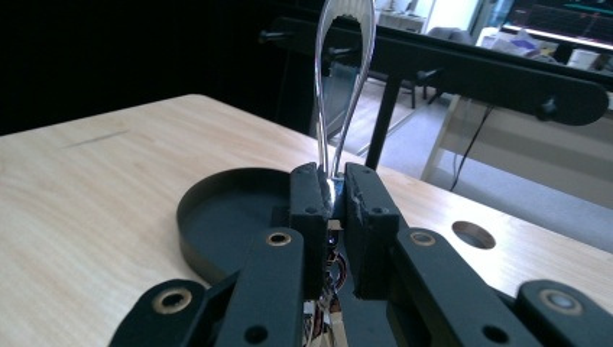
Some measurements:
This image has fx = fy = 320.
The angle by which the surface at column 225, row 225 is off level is 1°.
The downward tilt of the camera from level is 30°.
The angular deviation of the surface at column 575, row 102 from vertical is 4°.
